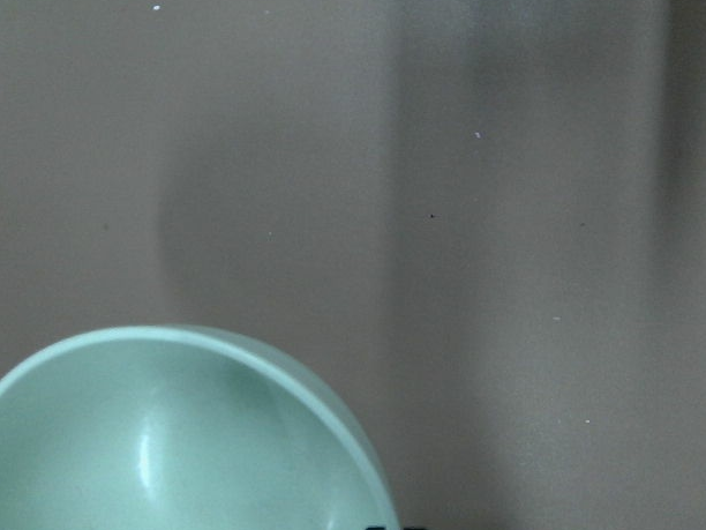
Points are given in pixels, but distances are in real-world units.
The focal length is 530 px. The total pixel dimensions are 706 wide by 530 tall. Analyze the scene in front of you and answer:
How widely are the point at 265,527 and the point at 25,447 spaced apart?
9.0 centimetres

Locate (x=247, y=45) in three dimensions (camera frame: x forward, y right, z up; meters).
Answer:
(0.274, -0.054, 0.113)

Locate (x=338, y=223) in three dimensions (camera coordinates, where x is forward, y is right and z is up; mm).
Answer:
(273, -7, 21)

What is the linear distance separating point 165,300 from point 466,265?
0.165m

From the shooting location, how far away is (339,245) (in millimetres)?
274

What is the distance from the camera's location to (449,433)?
271 mm

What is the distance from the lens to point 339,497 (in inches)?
7.70

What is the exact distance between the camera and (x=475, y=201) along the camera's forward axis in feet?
0.848

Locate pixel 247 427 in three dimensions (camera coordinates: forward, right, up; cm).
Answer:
(20.4, -4.0, -6.2)

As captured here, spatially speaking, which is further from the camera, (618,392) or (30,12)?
(30,12)

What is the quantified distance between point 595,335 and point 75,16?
1.047 feet

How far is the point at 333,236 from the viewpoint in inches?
10.78

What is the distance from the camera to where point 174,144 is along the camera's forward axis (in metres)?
0.287

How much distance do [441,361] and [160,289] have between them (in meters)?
0.158

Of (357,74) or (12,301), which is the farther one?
(12,301)

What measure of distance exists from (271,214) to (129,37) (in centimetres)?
12.3

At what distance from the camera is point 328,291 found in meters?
0.277

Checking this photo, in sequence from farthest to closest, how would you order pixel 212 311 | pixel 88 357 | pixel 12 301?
pixel 12 301, pixel 212 311, pixel 88 357

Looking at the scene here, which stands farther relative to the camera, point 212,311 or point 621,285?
point 212,311

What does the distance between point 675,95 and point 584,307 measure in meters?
0.103

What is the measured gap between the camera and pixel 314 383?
0.221m

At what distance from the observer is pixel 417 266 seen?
10.51 inches

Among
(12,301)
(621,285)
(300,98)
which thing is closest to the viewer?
(621,285)
